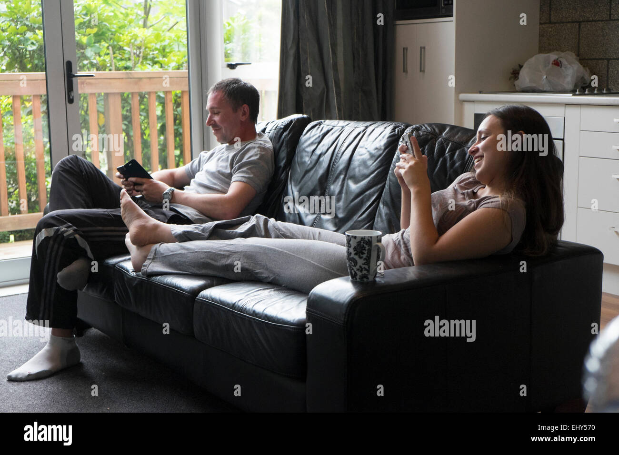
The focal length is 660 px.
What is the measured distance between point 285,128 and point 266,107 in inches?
56.1

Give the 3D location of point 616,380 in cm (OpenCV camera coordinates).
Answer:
(17, 8, 36)

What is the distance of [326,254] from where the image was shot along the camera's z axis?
188 cm

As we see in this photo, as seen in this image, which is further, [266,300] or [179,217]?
[179,217]

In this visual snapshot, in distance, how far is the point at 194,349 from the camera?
2008mm

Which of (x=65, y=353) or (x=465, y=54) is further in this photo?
(x=465, y=54)

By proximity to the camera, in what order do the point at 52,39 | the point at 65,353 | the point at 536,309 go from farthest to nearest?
the point at 52,39 → the point at 65,353 → the point at 536,309

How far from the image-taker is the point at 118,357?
2477 millimetres

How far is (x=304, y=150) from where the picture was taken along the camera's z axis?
2.63m

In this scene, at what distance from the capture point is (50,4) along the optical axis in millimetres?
3400

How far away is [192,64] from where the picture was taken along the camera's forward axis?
3992mm

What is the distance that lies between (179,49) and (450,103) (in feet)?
5.39

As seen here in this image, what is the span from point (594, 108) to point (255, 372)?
88.2 inches

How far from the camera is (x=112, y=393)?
215 cm

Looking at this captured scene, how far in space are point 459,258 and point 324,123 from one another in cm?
123

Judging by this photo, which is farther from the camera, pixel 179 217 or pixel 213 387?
pixel 179 217

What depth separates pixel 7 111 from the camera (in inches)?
136

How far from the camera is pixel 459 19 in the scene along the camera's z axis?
12.1ft

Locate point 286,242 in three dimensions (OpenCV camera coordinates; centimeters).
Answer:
(-7, 5, 198)

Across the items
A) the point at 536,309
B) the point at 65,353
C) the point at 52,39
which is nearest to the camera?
the point at 536,309

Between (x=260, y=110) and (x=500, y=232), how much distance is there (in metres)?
2.73

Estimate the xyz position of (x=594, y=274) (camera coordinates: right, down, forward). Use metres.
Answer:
(0.78, 0.13, 1.80)
